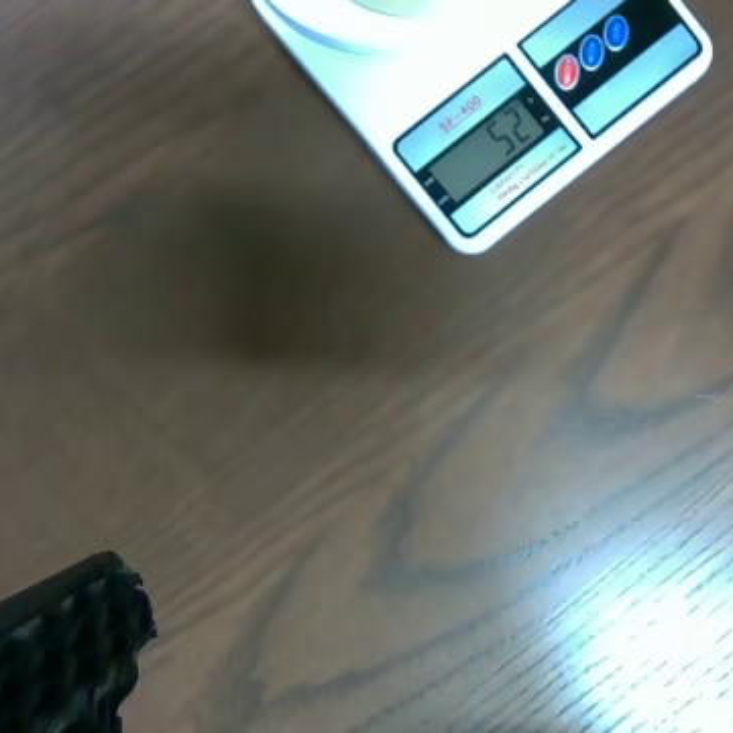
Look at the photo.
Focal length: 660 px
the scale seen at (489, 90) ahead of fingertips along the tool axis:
9.9 inches
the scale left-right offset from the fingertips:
right: 0.6 inches
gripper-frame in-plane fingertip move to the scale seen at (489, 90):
right: 0.6 inches, up: 2.1 inches
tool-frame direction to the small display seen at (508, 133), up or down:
up
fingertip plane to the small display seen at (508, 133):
9.6 inches
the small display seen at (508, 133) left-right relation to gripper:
right
